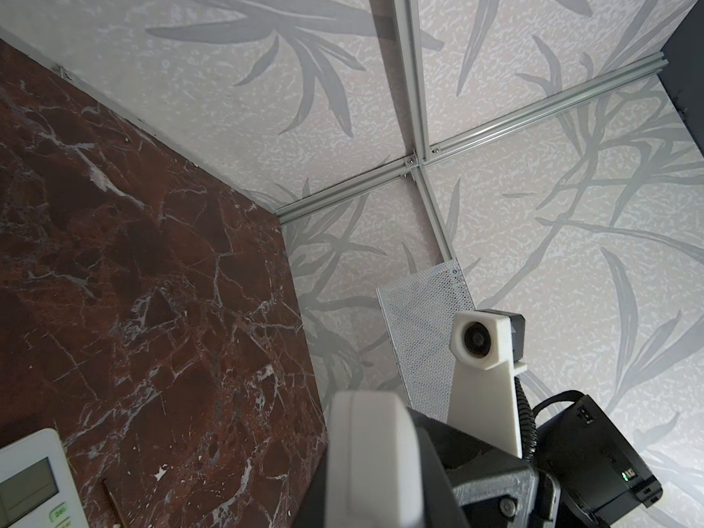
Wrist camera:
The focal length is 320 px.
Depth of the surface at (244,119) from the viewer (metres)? 0.553 metres
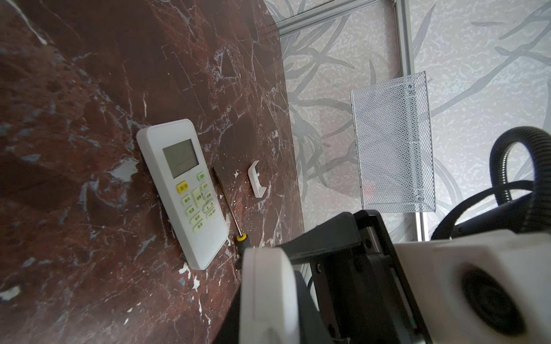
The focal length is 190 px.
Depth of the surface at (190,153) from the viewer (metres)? 0.186 metres
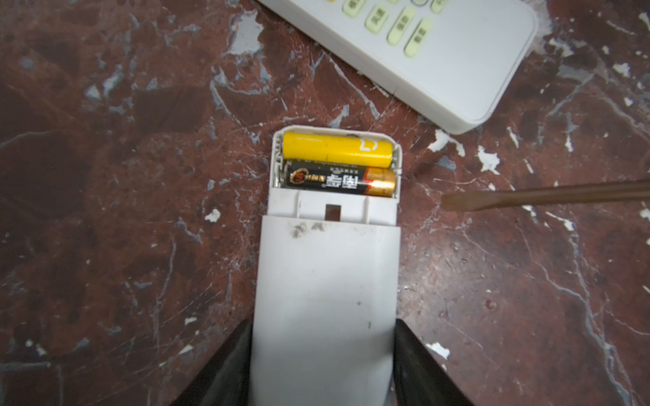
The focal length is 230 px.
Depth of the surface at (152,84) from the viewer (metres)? 0.101 metres
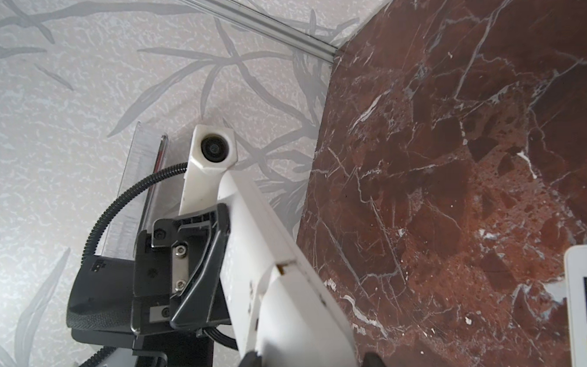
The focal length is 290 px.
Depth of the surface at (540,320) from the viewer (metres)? 0.194 metres
